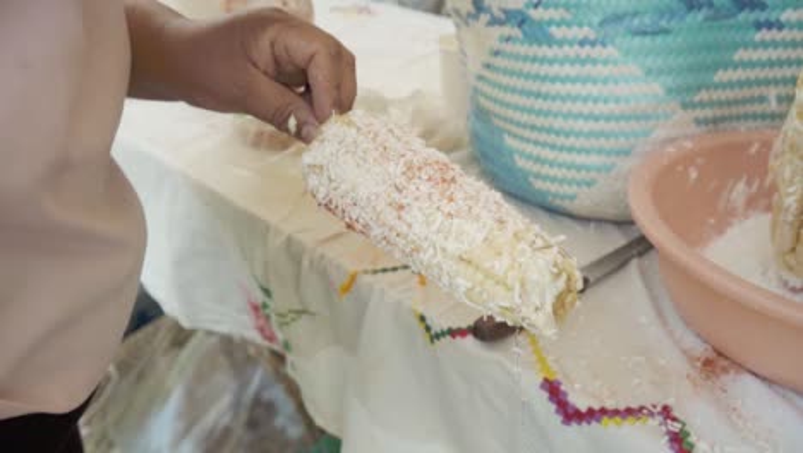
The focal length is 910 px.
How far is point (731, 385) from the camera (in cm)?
51.1
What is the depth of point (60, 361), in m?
0.53
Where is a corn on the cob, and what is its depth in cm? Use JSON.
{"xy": [440, 222], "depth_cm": 51.6}
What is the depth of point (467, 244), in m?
0.51
